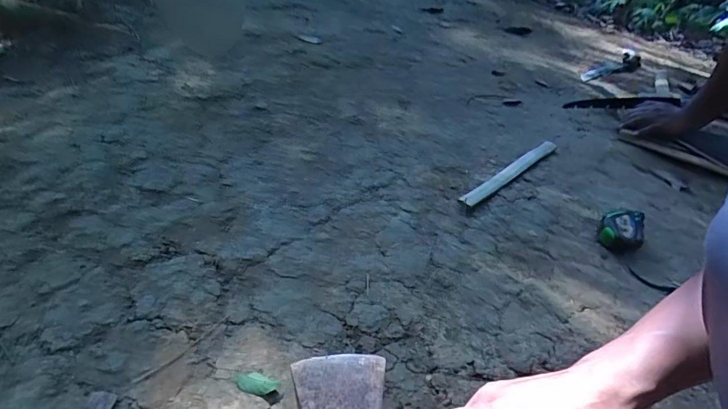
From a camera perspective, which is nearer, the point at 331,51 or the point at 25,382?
the point at 25,382

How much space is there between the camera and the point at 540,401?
0.300m

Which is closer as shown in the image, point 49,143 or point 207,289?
point 207,289

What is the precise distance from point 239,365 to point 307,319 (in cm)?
10.5

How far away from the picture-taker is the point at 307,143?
954 mm

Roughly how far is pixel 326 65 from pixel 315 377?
120.8cm

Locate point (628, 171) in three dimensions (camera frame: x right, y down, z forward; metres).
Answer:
(0.585, -0.074, 0.960)

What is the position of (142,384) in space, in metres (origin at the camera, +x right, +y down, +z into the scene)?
(-0.262, 0.212, 0.512)

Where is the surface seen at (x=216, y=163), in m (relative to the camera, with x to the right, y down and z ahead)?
(-0.304, -0.086, 0.896)

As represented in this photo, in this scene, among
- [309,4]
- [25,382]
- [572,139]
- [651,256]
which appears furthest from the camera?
[309,4]

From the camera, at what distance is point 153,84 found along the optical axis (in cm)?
120.1

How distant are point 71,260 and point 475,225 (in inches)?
25.67

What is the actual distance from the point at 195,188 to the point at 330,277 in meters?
0.338

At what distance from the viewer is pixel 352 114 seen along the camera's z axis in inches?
42.34

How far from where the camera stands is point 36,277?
63.9cm

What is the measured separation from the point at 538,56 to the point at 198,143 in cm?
123.9

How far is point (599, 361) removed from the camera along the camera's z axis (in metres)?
0.326

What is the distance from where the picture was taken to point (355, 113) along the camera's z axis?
108.1cm

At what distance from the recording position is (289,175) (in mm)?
859

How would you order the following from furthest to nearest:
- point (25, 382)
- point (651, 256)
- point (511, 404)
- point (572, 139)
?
point (572, 139), point (651, 256), point (25, 382), point (511, 404)

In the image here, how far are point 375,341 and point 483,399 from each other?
0.277 m

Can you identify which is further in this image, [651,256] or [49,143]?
[49,143]

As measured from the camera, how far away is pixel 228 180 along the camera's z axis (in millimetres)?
848
